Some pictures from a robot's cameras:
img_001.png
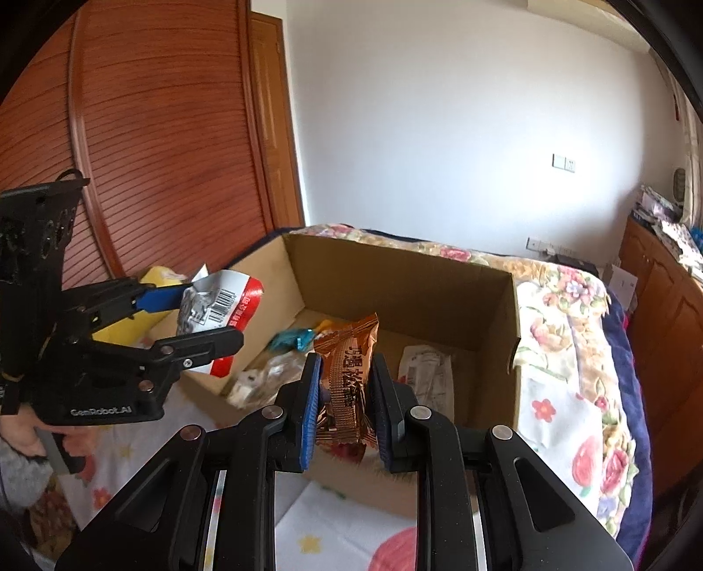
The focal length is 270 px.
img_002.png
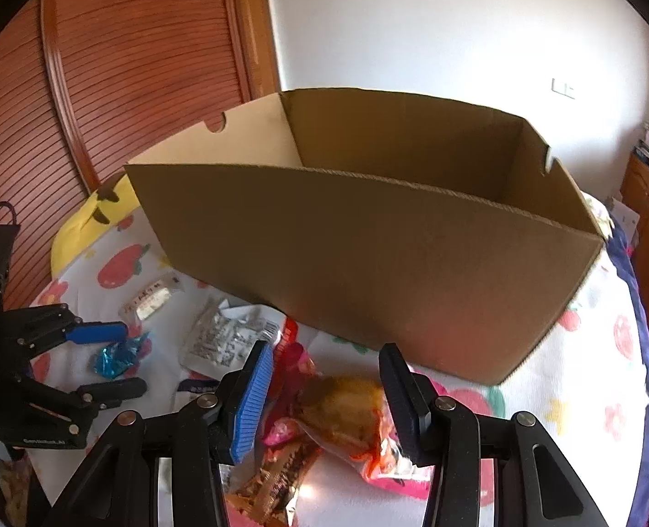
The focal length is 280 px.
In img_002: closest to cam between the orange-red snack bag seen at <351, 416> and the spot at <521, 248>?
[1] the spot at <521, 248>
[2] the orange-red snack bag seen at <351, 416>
1
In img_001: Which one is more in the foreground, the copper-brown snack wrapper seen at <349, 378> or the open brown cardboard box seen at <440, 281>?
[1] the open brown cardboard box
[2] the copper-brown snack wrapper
2
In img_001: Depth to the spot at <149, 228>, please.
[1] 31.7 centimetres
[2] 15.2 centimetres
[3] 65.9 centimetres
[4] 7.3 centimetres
3
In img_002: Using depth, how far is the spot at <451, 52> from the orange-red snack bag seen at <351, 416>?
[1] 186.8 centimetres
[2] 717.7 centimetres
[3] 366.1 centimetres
1
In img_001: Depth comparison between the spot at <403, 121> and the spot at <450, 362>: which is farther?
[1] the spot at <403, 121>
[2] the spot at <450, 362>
1
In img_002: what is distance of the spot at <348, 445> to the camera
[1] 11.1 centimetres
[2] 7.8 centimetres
1
